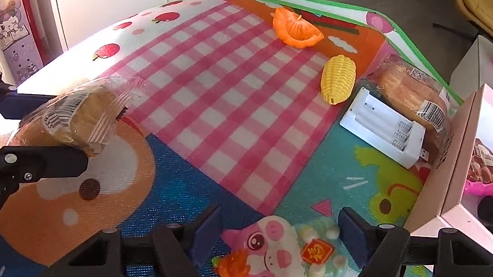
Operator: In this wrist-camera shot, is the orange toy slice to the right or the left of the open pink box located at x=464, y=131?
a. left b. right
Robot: a
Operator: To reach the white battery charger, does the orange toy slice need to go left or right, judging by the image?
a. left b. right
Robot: b
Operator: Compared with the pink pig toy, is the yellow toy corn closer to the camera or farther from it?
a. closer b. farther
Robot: b
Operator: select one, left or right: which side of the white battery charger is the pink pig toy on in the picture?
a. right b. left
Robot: b
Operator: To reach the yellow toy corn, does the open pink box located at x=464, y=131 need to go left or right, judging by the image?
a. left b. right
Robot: a
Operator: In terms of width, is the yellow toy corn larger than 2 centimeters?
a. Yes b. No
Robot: a
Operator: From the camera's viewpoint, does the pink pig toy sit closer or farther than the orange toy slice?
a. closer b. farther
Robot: a
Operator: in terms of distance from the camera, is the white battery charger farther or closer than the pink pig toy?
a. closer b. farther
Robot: b
